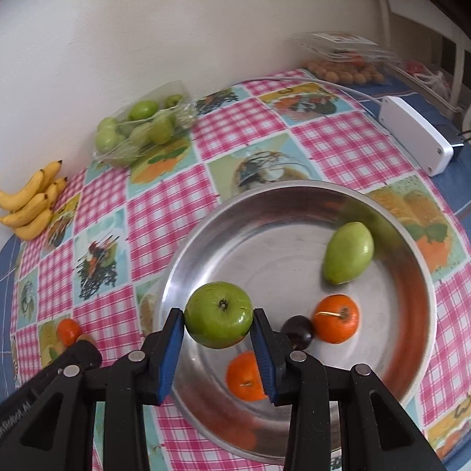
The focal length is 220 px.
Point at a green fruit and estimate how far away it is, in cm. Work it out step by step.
Location: (219, 314)
Edges: (186, 304), (250, 325)
Apparent size = √((250 − 186)² + (325 − 304)²) = 67 px
Physical size ≈ 3.3 cm
Distance = focal length × physical size ÷ apparent size = 220 × 3.3 ÷ 67 = 10.8 cm
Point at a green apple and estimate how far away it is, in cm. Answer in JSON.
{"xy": [146, 108], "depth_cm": 29.8}
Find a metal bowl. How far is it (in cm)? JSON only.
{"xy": [265, 241], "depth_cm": 20.7}
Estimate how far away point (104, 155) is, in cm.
28.9
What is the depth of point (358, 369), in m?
0.061
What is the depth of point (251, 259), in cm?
20.6
